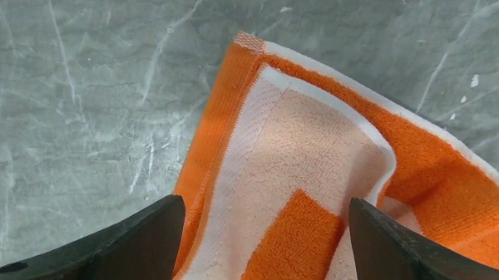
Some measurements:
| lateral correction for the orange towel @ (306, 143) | right |
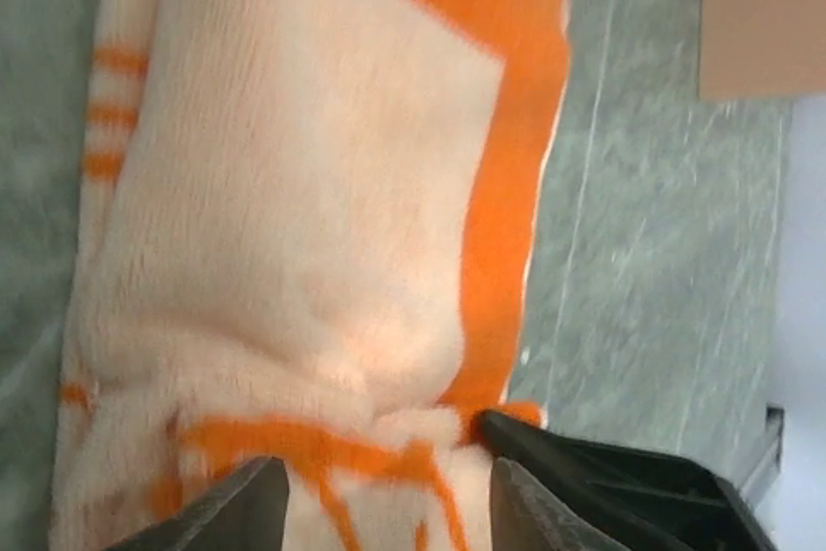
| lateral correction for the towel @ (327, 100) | left |
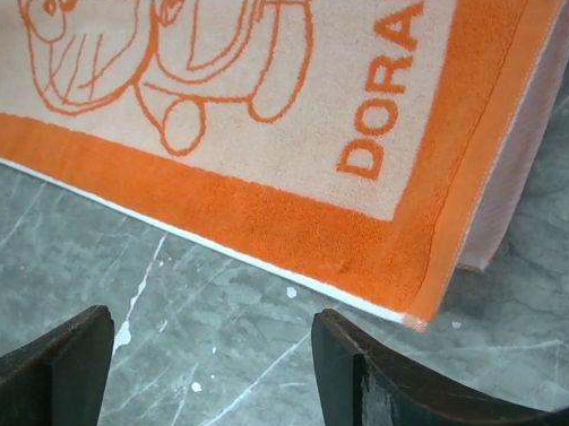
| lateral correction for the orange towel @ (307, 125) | right |
